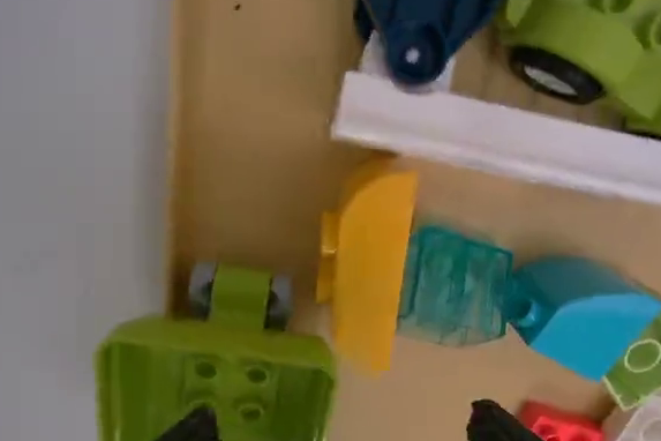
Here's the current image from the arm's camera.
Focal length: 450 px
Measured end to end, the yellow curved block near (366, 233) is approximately 6 centimetres.
